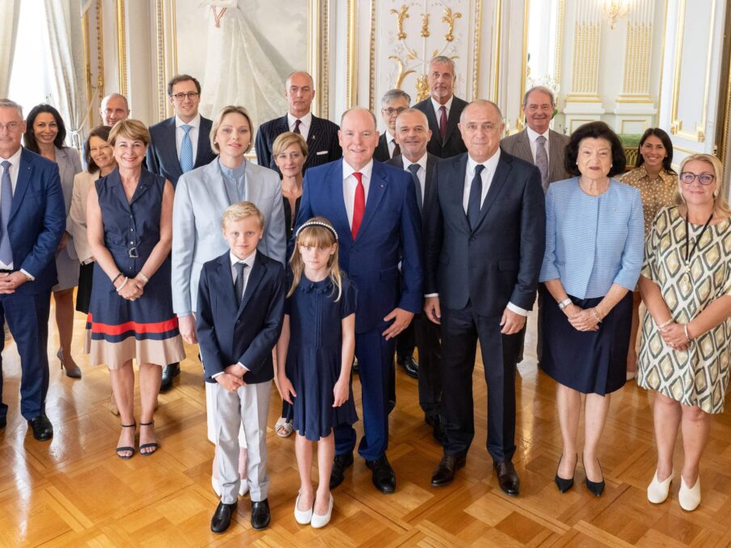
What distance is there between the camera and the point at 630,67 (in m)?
12.6

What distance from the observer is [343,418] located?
320 cm

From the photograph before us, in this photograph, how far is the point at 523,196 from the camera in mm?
3155

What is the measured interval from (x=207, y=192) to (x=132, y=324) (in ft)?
2.71

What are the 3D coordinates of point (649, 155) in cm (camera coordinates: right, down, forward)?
(157, -66, 427)

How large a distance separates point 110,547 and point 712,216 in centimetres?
273

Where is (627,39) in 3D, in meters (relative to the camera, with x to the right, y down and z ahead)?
(4.26, -3.83, 12.56)

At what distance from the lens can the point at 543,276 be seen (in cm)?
328

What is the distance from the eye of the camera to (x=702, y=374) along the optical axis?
10.5ft

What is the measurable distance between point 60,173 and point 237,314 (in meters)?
1.88

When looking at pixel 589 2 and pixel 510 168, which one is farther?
pixel 589 2

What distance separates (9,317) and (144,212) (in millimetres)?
1005

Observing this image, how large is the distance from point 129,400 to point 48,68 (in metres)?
3.65

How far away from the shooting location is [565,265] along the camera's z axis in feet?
10.7

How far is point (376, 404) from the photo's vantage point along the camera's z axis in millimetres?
3394

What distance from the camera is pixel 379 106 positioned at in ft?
23.1

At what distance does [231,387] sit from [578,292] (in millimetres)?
1481

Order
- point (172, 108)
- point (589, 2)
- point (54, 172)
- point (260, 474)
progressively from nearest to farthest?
point (260, 474)
point (54, 172)
point (172, 108)
point (589, 2)

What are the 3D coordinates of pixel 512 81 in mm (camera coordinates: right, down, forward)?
(1381, -1801, 7203)

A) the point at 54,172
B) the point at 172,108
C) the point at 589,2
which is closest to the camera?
the point at 54,172

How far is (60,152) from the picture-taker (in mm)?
4338

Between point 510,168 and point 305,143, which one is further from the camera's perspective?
point 305,143

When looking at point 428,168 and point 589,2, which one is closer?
point 428,168
